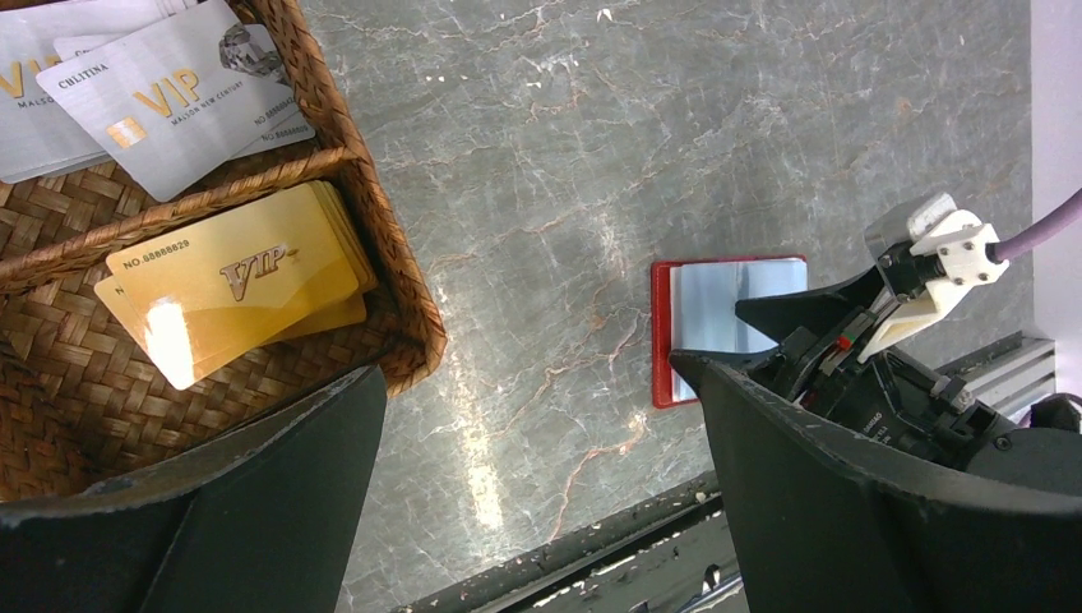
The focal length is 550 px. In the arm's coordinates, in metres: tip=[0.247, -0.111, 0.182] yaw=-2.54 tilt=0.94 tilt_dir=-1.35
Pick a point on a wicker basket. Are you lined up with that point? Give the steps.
Wicker basket: at (407, 335)
Where the gripper would land if it went straight down: (442, 347)
Gap right in the image ≈ -0.002 m
Gap up in the image ≈ 0.001 m
Image right, in the arm's axes = (cos(yaw), sin(yaw)) = (cos(-2.54), sin(-2.54)) = (-0.824, -0.566)
Image up, in the arm's axes = (-sin(yaw), cos(yaw)) = (0.566, -0.824)
Move = gap right × image right + gap up × image up = -0.002 × (-0.824, -0.566) + 0.001 × (0.566, -0.824) = (0.002, 0.000) m
New position = tip + move = (0.247, -0.111) + (0.002, 0.000) = (0.249, -0.111) m
Length of the move = √(0.002² + 0.000²) = 0.002 m
Lined up (within 0.02 m)? 0.002 < 0.02, so yes
